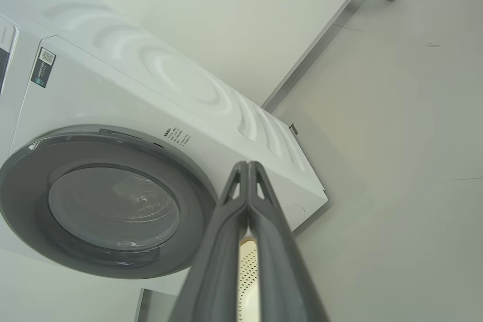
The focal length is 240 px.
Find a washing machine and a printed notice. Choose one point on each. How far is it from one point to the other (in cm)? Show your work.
Washing machine: pixel (100, 134), depth ≈ 43.4 cm
Printed notice: pixel (175, 134), depth ≈ 47.0 cm
Difference across the image ≈ 12.9 cm
Depth difference = 47.0 - 43.4 = 3.6 cm
Total distance = sqrt(difference across the image^2 + depth difference^2) = sqrt(12.9^2 + 3.6^2) = 13.4 cm
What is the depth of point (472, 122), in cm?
44.6
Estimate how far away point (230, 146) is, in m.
0.513
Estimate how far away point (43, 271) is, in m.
1.055
